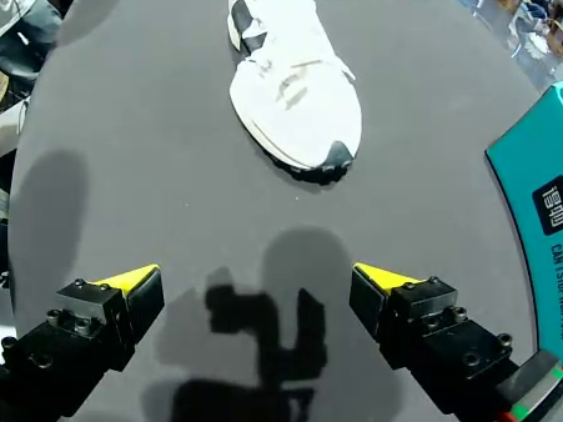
**Looking at this photo, what's the depth of the surface at <212, 189> (inches)? A rough figure will do. Leave out the unit.**
9

**What's the distance to the surface at <194, 64> from the camera position (inches)? A rough figure will do. Leave out the unit.**
11

**Which one is more in the foreground, the surface at <330, 110> or the surface at <316, 230>?**
surface at <330, 110>

**Give me the range from the camera to the surface at <392, 29>. Report lengths in inches. A rough figure will do. Leave out the unit.**
13

